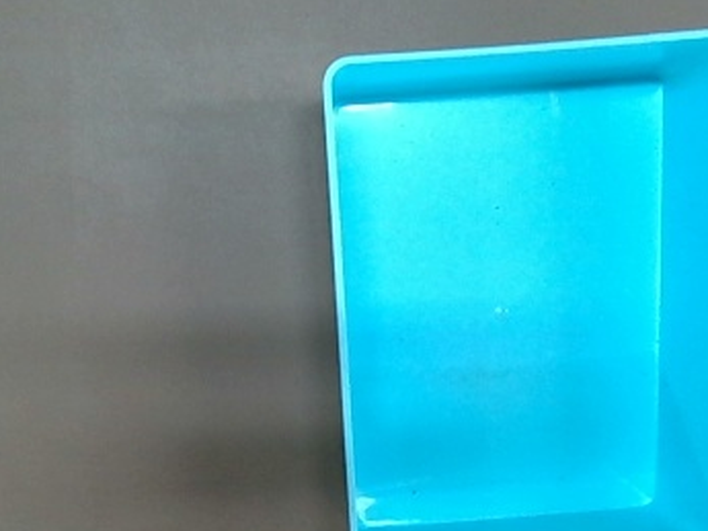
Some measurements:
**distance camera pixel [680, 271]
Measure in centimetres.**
About 54.6 cm

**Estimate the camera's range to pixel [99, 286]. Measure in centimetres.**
About 52.3 cm

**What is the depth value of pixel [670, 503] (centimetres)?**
About 56.0 cm

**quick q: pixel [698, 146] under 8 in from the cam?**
No

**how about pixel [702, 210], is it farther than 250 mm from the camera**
Yes

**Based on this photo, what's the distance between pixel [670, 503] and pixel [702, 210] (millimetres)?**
About 202 mm

